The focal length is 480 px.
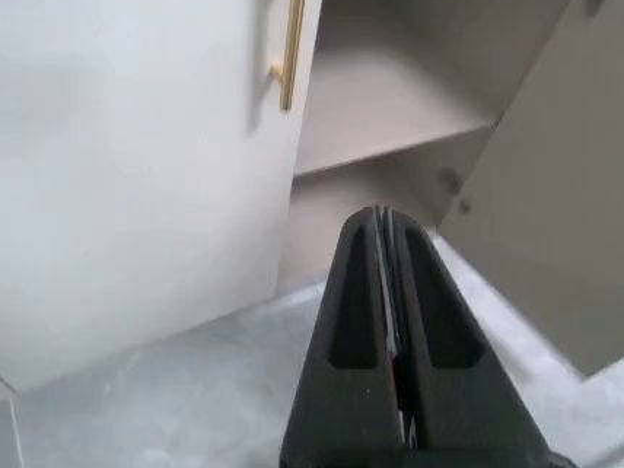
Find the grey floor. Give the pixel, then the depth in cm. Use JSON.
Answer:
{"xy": [159, 395], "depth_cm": 77.9}

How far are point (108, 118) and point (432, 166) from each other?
0.64 m

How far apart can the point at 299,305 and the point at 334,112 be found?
395 mm

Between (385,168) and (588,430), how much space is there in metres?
0.65

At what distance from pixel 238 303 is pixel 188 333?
14.0 centimetres

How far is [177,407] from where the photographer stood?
772 millimetres

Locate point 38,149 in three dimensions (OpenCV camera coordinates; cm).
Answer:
(-20.4, -6.3, 37.3)

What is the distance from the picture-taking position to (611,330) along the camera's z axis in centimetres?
70.7

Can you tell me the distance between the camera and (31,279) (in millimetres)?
492

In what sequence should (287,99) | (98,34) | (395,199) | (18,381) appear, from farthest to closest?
1. (395,199)
2. (18,381)
3. (287,99)
4. (98,34)

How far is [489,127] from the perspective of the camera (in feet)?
2.37

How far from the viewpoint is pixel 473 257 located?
0.87 metres

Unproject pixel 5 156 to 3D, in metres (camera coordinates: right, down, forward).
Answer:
(-0.224, -0.056, 0.365)

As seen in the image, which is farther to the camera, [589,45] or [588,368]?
[588,368]

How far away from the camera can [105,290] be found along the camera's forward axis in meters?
0.57

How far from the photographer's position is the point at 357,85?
0.72 meters

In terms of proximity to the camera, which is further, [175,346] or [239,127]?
[175,346]

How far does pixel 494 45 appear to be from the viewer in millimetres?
696
